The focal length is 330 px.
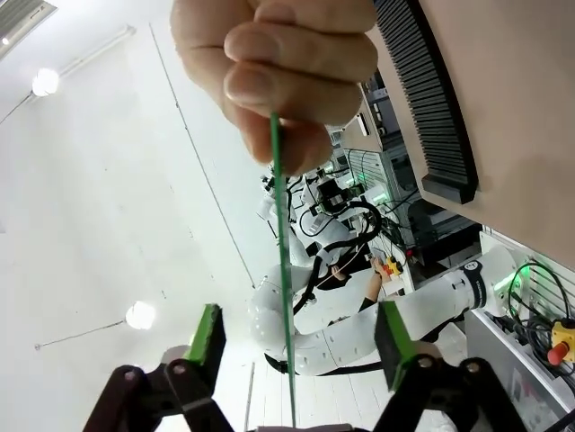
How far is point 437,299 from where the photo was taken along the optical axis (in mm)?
722

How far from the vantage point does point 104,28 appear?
382.3 cm

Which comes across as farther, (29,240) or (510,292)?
(29,240)

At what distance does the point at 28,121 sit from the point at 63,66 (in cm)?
118.7

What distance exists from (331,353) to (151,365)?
505.2 centimetres

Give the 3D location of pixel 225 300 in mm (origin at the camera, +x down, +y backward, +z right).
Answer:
(1367, -5660, -1173)

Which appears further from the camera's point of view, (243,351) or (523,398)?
(243,351)

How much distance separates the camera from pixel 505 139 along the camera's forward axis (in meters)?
0.414

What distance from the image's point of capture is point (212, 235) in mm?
5284

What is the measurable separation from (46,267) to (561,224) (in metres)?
6.247

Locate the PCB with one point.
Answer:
(281, 225)

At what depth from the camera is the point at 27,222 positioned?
14.186ft

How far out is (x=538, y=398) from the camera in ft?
1.918

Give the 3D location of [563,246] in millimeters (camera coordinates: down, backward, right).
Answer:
(31, -343, 390)

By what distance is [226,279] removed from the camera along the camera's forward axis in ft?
18.206

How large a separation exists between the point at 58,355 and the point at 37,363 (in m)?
0.489

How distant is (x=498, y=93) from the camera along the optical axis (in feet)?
1.255

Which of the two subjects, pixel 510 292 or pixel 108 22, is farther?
pixel 108 22
